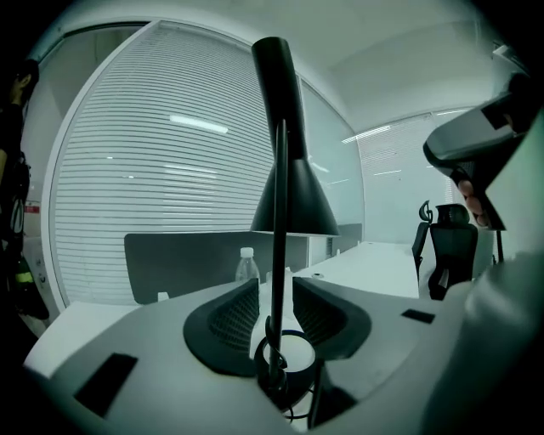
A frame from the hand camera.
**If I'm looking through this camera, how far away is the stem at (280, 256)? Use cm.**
10.4

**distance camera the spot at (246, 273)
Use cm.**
27.3

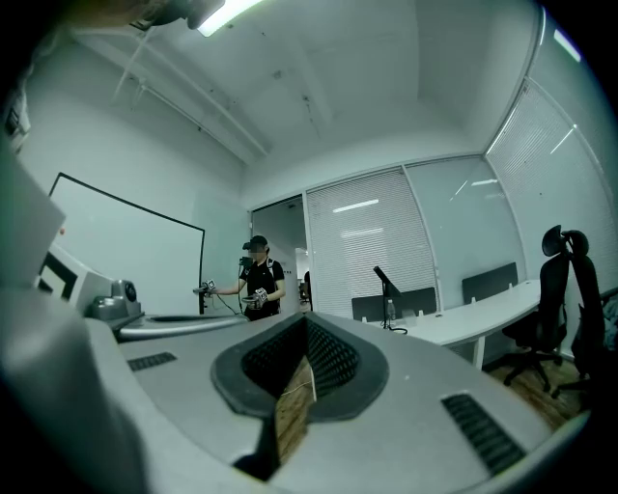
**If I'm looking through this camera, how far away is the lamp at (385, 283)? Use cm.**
92.3

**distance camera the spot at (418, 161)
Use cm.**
127.9

